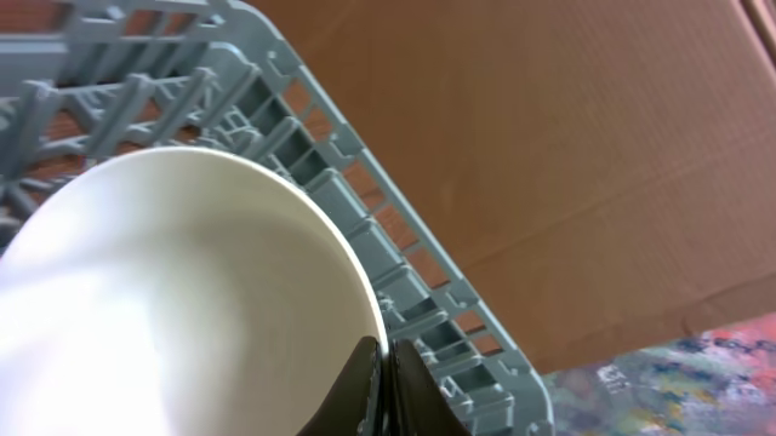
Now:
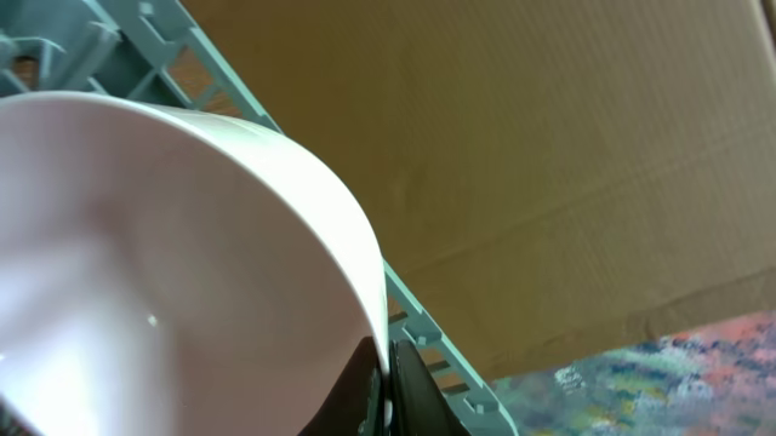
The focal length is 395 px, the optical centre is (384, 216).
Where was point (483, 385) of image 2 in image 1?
[516, 348]
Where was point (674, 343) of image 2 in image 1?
[716, 342]
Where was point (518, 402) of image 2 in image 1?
[563, 401]
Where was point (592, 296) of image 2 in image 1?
[627, 291]
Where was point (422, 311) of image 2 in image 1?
[462, 277]
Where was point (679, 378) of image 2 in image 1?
[726, 380]
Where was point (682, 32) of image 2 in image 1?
[684, 52]
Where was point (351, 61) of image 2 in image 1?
[408, 89]
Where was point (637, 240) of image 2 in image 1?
[665, 236]
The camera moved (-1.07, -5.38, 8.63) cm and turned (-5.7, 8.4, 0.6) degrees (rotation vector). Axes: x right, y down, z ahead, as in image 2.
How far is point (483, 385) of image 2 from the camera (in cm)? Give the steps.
Match in image 1: (516, 348)
Lens distortion: small
Corrected for the turn = (516, 348) rotated by (5.7, -8.4, -0.6) degrees = (453, 301)
Disparity in y = 301 - 385 = -84 px
Pixels from centre = 301 - 216 = 85 px
Depth = (focal length * move down - pixels from centre * move ahead) / disparity = (395 * (-5.38) - 85 * 8.63) / (-84) = (-2125.1 - 733.55) / (-84) = -2858.65 / (-84) = 34.0 cm
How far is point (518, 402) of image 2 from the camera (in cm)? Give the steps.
Match in image 1: (563, 401)
Lens distortion: small
Corrected for the turn = (563, 401) rotated by (5.7, -8.4, -0.6) degrees = (493, 346)
Disparity in y = 346 - 402 = -56 px
Pixels from centre = 346 - 216 = 130 px
Depth = (focal length * move down - pixels from centre * move ahead) / disparity = (395 * (-5.38) - 130 * 8.63) / (-56) = (-2125.1 - 1121.9) / (-56) = -3247 / (-56) = 58.0 cm
